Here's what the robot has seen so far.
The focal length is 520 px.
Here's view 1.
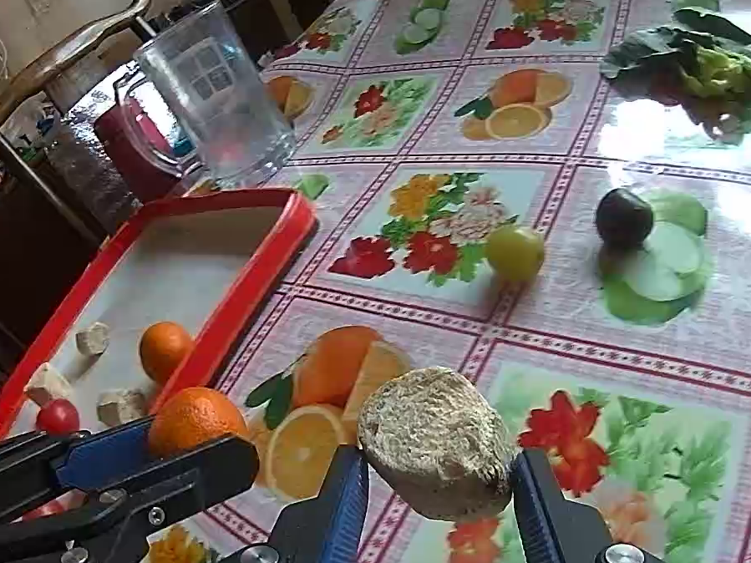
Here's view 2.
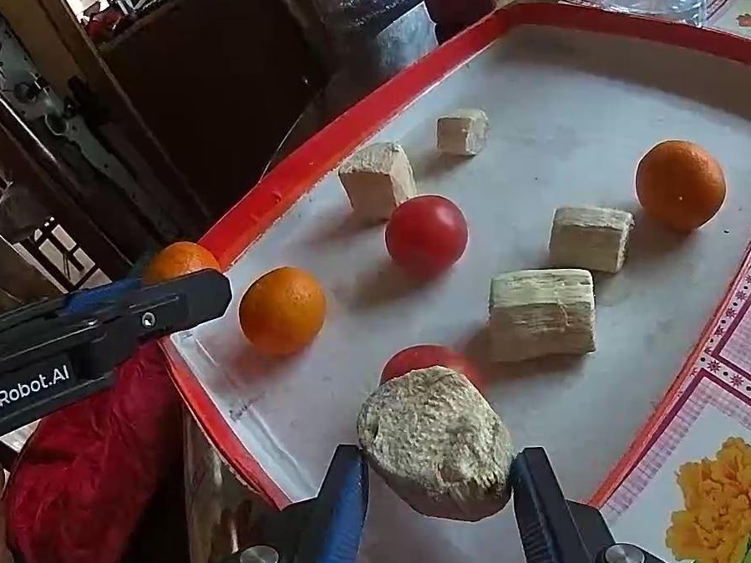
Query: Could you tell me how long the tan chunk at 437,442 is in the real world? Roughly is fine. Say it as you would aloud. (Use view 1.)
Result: Four centimetres.
